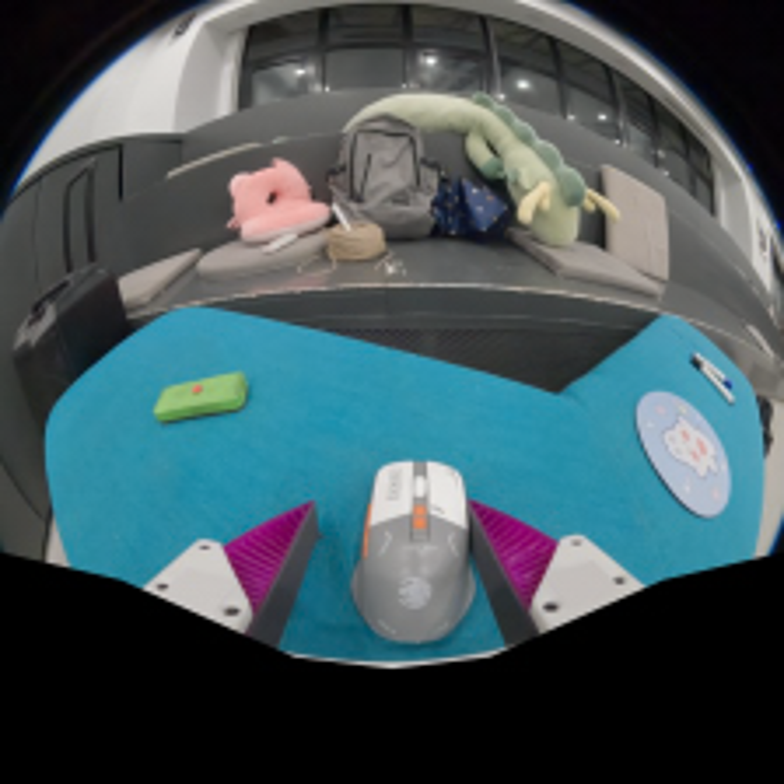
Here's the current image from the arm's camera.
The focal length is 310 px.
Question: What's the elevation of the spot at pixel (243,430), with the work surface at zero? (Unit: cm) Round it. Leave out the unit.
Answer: 0

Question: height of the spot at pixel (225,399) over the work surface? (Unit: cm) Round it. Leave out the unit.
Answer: 2

